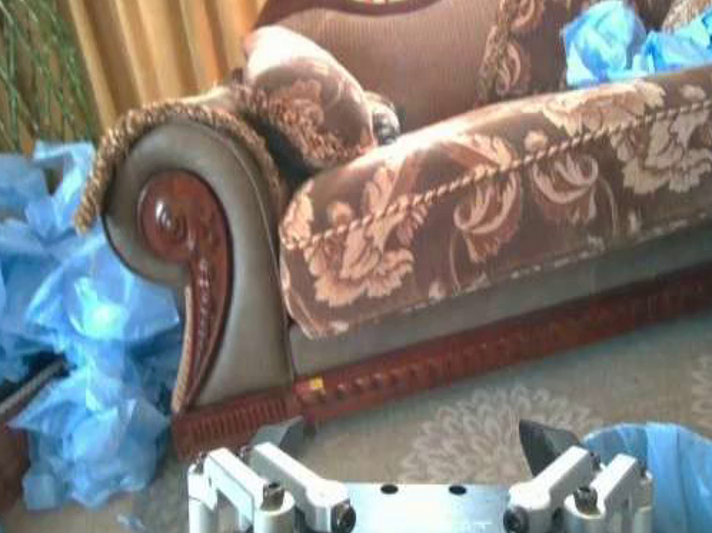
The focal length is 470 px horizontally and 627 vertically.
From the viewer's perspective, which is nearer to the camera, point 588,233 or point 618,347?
point 588,233

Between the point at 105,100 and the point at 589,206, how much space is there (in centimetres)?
195.6

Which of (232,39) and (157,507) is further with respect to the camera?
(232,39)

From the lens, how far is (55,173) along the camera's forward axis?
1446 mm

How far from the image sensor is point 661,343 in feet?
3.545

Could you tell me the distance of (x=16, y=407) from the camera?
3.880ft

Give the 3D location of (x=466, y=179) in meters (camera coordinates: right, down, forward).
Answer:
(0.209, -0.123, 0.863)

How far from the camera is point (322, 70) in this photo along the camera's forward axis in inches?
40.81

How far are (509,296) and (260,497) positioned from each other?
0.922 metres

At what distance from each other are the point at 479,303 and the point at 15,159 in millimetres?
1340

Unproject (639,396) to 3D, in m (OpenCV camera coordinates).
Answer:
(0.618, 0.212, 0.964)

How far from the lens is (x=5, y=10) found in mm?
1617

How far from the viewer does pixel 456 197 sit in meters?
0.860

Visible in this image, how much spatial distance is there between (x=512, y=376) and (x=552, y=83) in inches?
27.41

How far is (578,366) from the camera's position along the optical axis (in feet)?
3.588

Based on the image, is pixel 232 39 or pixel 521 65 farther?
pixel 232 39

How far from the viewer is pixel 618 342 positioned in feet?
3.691
